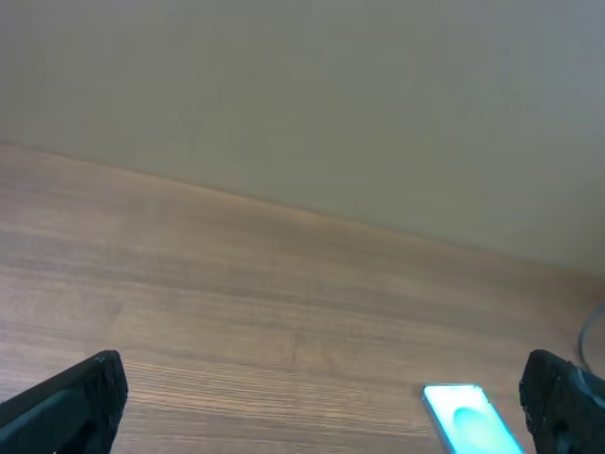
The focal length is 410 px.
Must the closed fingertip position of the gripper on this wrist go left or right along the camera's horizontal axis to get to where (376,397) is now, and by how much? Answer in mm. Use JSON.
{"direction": "right", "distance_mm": 61}

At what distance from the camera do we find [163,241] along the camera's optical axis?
481 millimetres

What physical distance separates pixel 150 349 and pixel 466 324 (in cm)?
36.7

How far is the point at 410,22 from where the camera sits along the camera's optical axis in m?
0.53

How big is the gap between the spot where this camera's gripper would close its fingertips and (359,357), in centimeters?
32.5

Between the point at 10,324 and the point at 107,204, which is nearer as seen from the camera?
the point at 10,324

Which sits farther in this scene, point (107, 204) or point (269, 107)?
point (269, 107)

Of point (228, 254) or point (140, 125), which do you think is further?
point (140, 125)

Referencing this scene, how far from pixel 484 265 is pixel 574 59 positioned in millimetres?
334

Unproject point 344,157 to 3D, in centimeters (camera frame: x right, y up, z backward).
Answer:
(6.5, 10.6, -62.0)

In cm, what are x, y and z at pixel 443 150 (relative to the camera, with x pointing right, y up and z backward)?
(21.8, 11.8, -62.2)

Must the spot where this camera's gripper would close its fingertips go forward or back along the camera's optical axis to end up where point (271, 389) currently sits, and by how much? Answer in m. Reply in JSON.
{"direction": "forward", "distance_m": 0.246}

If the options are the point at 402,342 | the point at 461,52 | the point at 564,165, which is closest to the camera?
the point at 402,342

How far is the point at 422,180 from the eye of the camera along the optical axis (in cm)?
64.5

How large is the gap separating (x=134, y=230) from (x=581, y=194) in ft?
2.31

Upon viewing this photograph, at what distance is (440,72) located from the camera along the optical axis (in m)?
0.56

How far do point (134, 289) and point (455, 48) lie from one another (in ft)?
1.65

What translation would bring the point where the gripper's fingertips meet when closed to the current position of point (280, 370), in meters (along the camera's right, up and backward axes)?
(-0.024, -0.092, -0.266)

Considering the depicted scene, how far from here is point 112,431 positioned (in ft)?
0.30

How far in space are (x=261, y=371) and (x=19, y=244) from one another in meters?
0.27

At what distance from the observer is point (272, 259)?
511 mm

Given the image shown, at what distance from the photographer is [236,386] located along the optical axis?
0.33 metres

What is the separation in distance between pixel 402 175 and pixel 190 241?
0.34 m

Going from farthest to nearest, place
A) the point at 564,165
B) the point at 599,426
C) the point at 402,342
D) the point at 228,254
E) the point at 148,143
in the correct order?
the point at 564,165 → the point at 148,143 → the point at 228,254 → the point at 402,342 → the point at 599,426

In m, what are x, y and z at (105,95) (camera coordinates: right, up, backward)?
(-0.264, 0.177, -0.562)

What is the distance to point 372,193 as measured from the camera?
65.2cm

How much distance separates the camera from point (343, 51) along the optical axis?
1.788 ft
